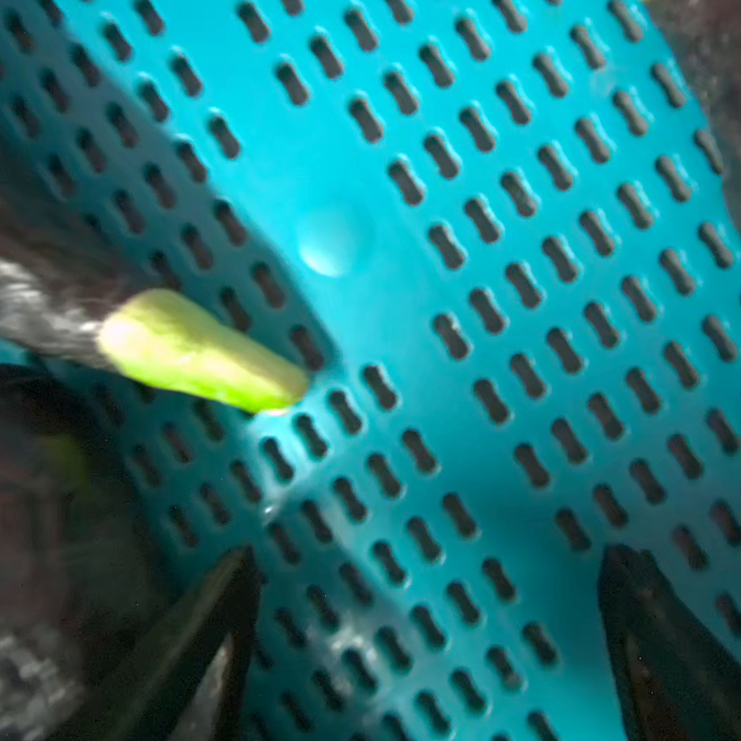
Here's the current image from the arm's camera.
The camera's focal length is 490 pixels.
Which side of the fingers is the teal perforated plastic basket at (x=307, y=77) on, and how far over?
2.6 cm to the left
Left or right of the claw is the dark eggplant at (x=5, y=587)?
left
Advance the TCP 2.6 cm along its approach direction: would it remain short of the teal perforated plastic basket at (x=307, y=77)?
yes
